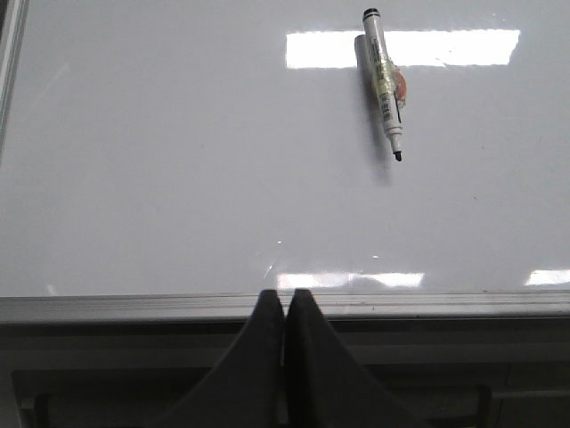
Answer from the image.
Q1. Teleop check — nudging the hand 0.5 metres forward, would it still be short of the pen?
A1. no

Q2. Side offset from my fingertips to the pen (m)? Reply in plain English.
A2. Measured sideways from the fingers, the position of the pen is 0.085 metres to the right.

Q3. Teleop question: on the wrist feed, do I drive up or down to aim at the pen? Reply in plain English.
A3. In my own camera frame, to point at the pen I have to go up.

